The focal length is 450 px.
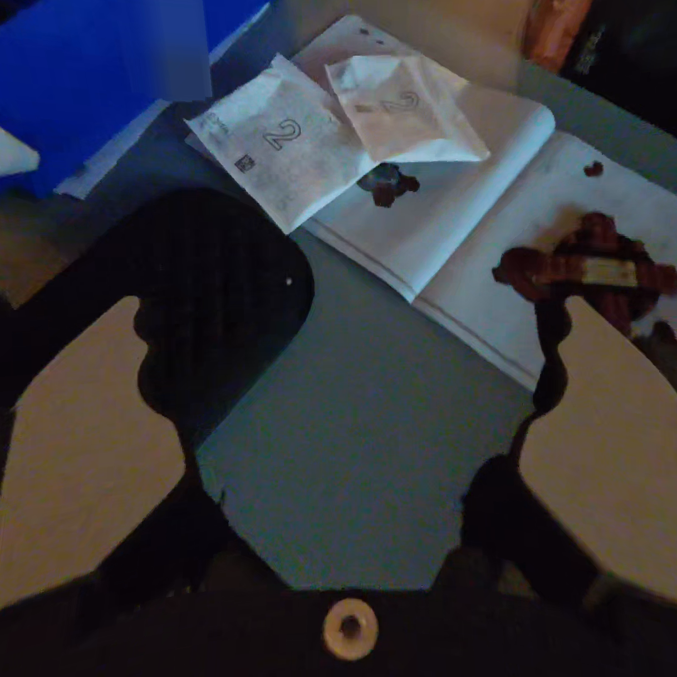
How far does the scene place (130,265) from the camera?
25.8cm

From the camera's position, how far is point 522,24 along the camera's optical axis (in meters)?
0.35

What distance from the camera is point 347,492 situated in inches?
9.05

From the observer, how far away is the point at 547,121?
298 mm

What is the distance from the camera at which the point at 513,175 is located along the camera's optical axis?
0.29 m

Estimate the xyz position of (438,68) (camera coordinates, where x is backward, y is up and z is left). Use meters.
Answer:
(-0.330, 0.208, -0.077)

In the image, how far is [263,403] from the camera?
0.809ft

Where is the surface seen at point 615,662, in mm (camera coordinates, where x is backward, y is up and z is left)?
(-48, -34, -29)

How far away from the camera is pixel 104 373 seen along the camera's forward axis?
0.302 ft

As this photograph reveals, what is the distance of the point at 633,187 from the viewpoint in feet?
0.94

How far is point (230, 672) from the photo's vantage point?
0.157ft
